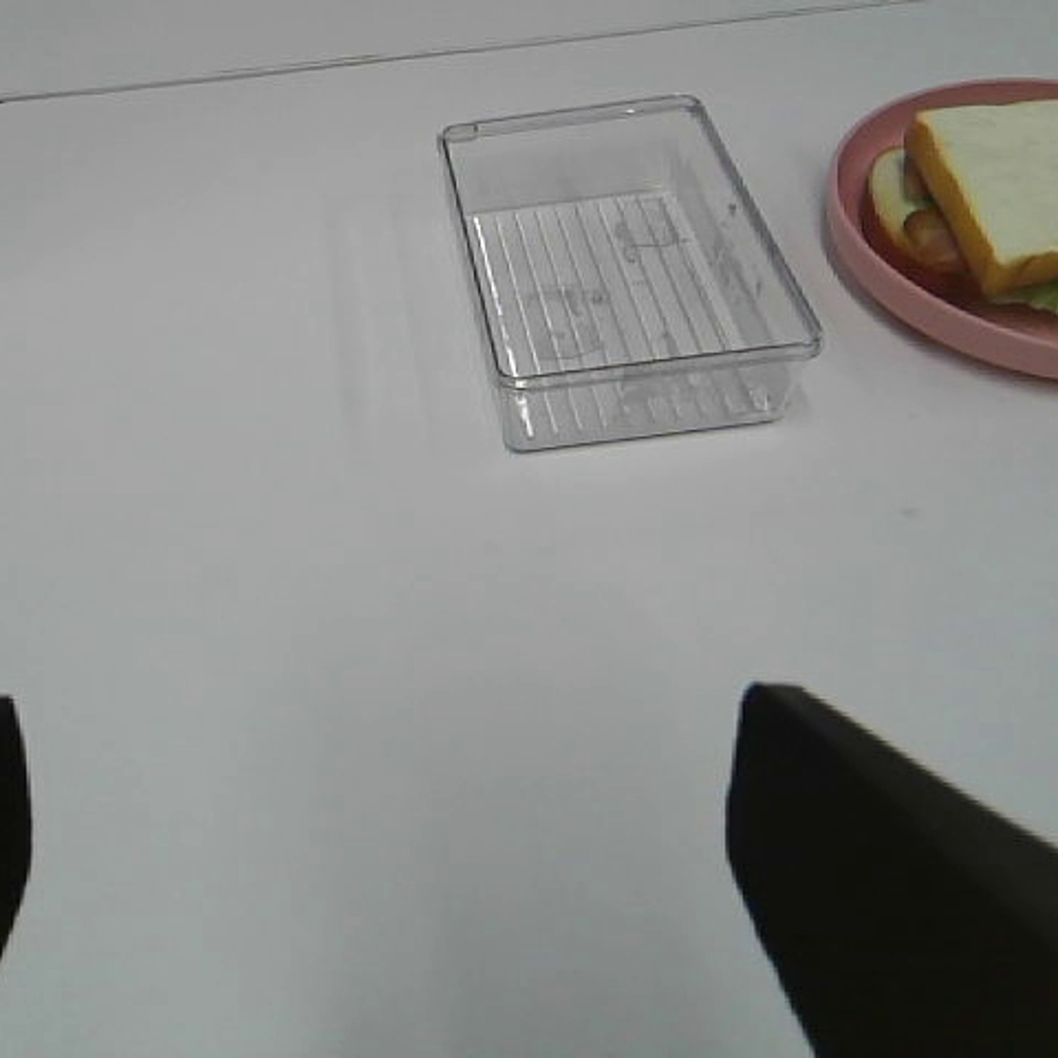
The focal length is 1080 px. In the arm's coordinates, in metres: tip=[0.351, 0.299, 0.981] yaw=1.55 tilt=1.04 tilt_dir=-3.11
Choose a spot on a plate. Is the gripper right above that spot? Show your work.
Plate: at (1008, 336)
Spot straight below the gripper: below the picture
Gap right in the picture ≈ 0.257 m
Gap up in the picture ≈ 0.289 m
Picture right, in the arm's axes = (cos(yaw), sin(yaw)) = (cos(1.55), sin(1.55)) = (0.021, 1.000)
Picture up, in the arm's axes = (-sin(yaw), cos(yaw)) = (-1.000, 0.021)
Move = gap right × picture right + gap up × picture up = 0.257 × (0.021, 1.000) + 0.289 × (-1.000, 0.021) = (-0.284, 0.263) m
Target = tip + move = (0.351, 0.299) + (-0.284, 0.263) = (0.067, 0.562) m
Length of the move = √((-0.284)² + 0.263²) = 0.387 m
Lined up (within 0.02 m)? 0.387 ≥ 0.02, so no
